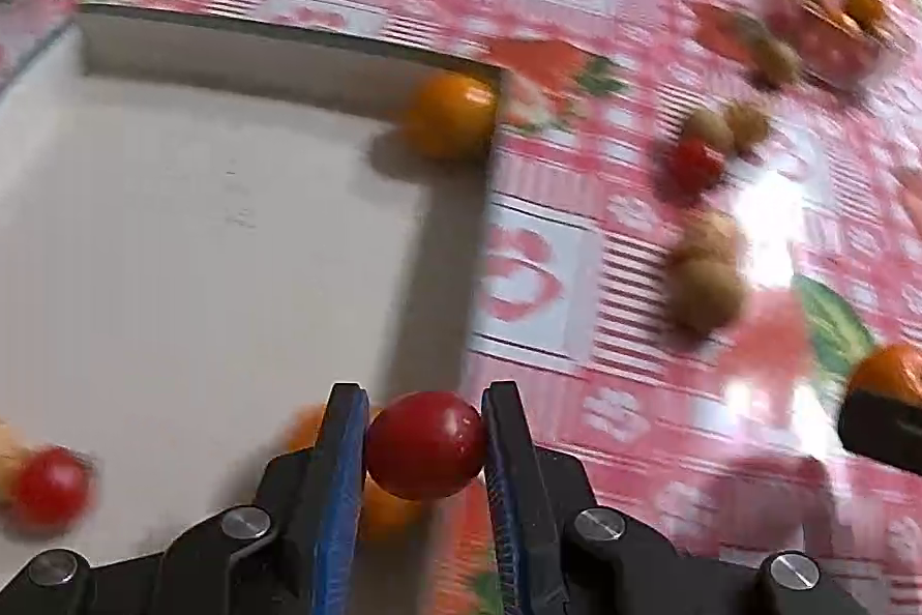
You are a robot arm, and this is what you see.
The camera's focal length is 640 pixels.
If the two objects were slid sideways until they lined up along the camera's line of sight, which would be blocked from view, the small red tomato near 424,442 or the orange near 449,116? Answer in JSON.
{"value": "the orange"}

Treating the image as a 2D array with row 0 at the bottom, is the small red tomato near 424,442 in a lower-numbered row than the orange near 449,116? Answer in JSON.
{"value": "yes"}

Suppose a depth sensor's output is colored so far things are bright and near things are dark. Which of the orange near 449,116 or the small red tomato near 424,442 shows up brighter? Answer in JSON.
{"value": "the orange"}

